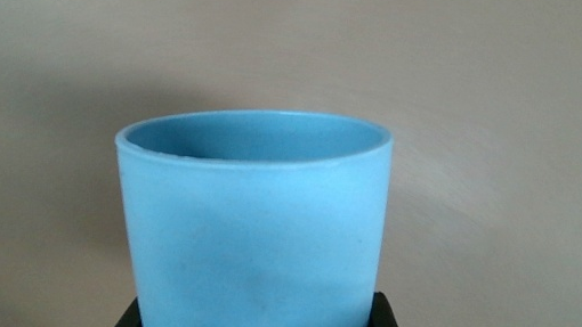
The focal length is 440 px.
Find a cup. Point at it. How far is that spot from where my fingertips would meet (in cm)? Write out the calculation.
Where the fingertips would meet: pixel (261, 309), depth ≈ 16.4 cm
Cup: pixel (256, 209), depth ≈ 10.2 cm
Forward = object depth - fingertip depth = 10.2 - 16.4 = -6.2 cm
Right of the fingertips ≈ 0.3 cm
Down from the fingertips ≈ -4.6 cm
Distance = sqrt(forward^2 + right^2 + down^2) = sqrt((-6.2)^2 + 0.3^2 + (-4.6)^2) = 7.7 cm
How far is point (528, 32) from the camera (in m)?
0.285
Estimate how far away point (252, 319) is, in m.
0.111
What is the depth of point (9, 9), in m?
0.258
